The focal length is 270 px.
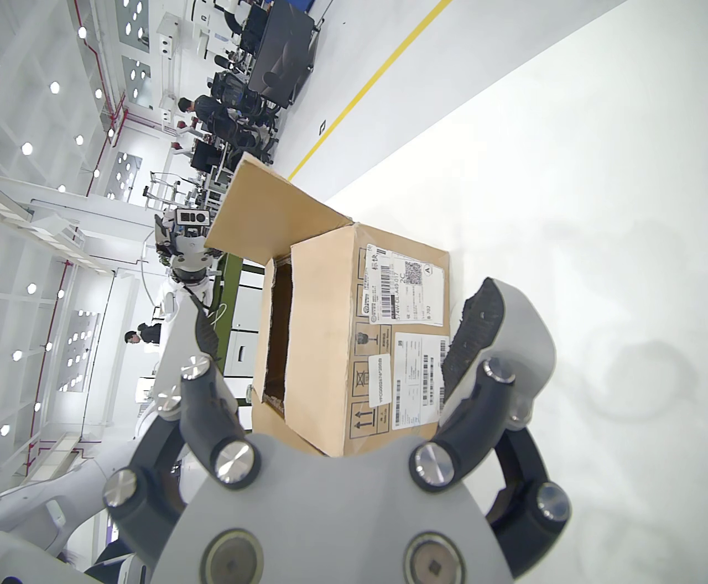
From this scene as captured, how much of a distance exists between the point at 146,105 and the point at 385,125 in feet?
22.397

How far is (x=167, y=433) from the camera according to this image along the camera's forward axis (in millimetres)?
72

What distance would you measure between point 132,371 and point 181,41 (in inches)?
248.00

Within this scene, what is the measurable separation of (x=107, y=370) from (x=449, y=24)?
721.1 cm

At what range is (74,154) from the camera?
4785 millimetres

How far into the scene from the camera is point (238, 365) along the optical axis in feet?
6.531

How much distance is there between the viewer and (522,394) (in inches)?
2.91

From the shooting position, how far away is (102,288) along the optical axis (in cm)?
546.6

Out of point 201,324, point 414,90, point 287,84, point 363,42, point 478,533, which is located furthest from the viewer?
point 287,84

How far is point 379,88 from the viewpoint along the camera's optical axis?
1.807m

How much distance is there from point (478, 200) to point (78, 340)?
24.296 feet

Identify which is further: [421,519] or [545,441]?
[545,441]

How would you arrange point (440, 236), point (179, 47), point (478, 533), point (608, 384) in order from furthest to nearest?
point (179, 47), point (440, 236), point (608, 384), point (478, 533)

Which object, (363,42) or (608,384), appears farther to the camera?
(363,42)

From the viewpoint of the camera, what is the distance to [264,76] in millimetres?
2985

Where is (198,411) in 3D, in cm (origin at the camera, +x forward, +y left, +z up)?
(6.6, 3.7, -3.4)

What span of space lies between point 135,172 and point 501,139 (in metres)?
7.318

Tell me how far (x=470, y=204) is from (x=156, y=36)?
707.9 centimetres

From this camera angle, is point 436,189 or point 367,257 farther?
point 436,189

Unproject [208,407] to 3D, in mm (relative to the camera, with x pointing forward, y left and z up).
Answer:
(68, 35, -33)

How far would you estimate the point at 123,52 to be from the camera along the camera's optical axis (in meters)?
4.952

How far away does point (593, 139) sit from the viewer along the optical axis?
0.227 m

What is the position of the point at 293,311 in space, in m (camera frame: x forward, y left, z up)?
(0.330, 0.062, -0.039)
